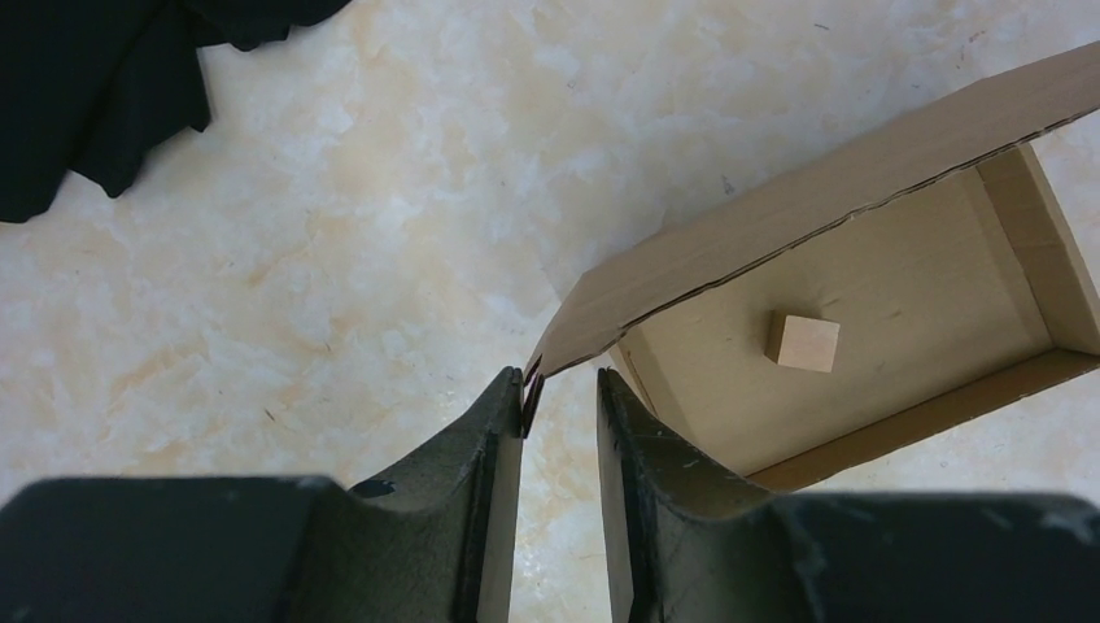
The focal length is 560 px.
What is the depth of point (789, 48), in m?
0.282
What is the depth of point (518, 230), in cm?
30.5
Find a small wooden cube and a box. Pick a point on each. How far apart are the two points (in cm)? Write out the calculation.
Small wooden cube: pixel (803, 338), depth: about 26.6 cm
Box: pixel (903, 240), depth: about 27.7 cm
Gap across the image: about 7.3 cm
Depth gap = 27.7 - 26.6 = 1.1 cm
Straight-line distance = sqrt(gap across the image^2 + depth gap^2) = sqrt(7.3^2 + 1.1^2) = 7.4 cm
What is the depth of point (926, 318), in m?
0.278
